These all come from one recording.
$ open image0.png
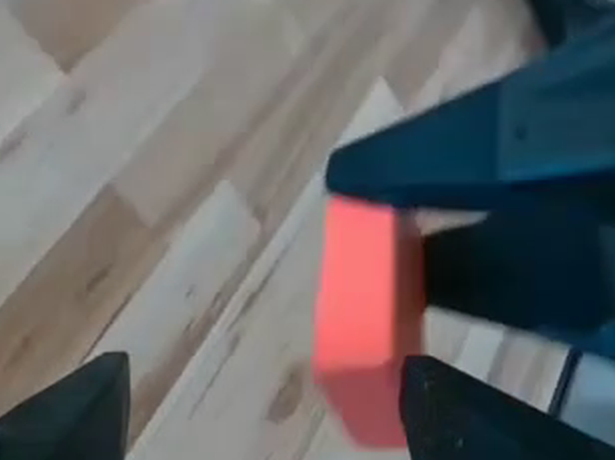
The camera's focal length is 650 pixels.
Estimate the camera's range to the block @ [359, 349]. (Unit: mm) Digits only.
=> 116
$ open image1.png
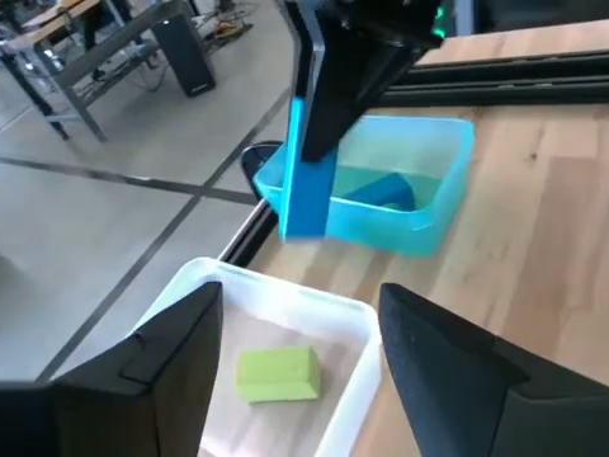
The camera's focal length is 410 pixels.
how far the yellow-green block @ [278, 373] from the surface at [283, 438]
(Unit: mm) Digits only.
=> 46
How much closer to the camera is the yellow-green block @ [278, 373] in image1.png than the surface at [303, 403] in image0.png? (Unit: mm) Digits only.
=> 57
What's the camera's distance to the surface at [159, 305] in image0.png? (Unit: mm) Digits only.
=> 298
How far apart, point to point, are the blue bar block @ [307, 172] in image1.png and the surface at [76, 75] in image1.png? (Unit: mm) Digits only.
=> 3439
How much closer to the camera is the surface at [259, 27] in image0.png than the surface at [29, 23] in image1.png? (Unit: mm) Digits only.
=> 2496
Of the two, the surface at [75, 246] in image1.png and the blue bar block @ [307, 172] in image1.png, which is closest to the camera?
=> blue bar block @ [307, 172] in image1.png
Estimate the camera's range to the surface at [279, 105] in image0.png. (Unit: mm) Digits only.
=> 366
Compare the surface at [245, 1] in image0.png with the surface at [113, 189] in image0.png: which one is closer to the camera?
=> surface at [113, 189] in image0.png
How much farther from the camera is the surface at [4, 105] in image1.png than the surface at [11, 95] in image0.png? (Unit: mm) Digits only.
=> 3786
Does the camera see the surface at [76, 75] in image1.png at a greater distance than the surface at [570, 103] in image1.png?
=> yes
